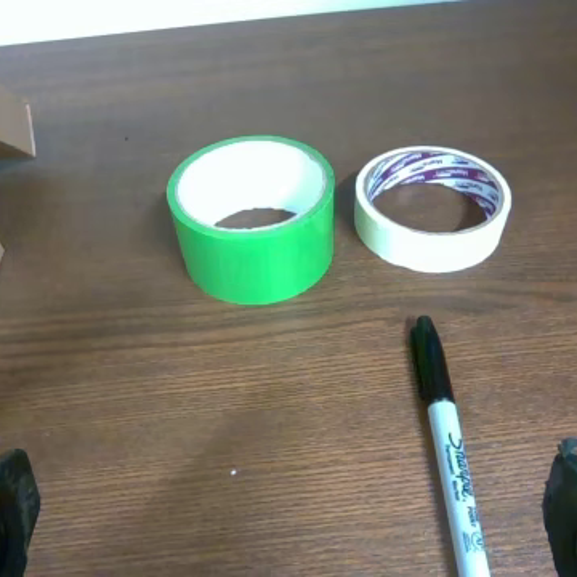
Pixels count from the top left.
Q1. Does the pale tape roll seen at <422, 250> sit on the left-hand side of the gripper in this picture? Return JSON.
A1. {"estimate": false}

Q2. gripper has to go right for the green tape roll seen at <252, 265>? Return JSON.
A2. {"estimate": false}

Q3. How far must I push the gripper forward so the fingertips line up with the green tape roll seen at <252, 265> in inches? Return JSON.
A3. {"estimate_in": 6.8}

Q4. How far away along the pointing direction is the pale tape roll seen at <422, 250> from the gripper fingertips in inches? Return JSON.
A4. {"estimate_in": 7.8}

